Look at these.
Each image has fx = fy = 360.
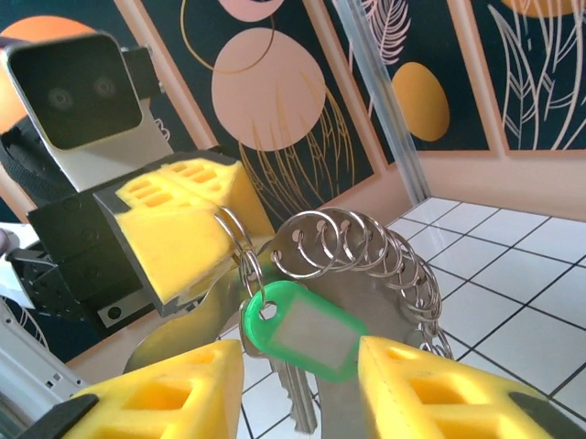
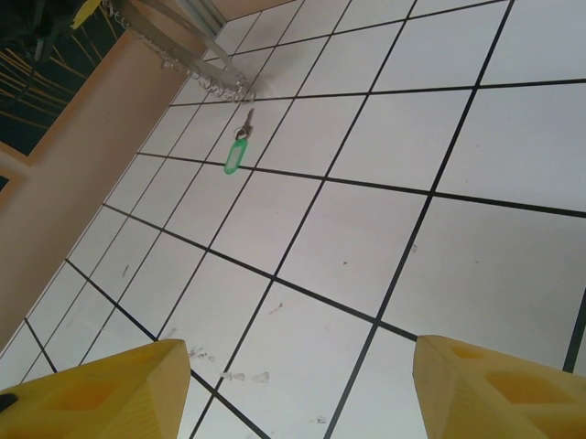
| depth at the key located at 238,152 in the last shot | 42.9 cm. |
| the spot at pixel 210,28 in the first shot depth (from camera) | 71.6 cm. |
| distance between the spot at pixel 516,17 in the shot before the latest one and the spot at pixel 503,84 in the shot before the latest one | 10.2 cm. |
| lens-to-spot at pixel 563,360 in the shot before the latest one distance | 39.5 cm. |
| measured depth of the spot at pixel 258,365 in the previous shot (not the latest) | 63.1 cm. |
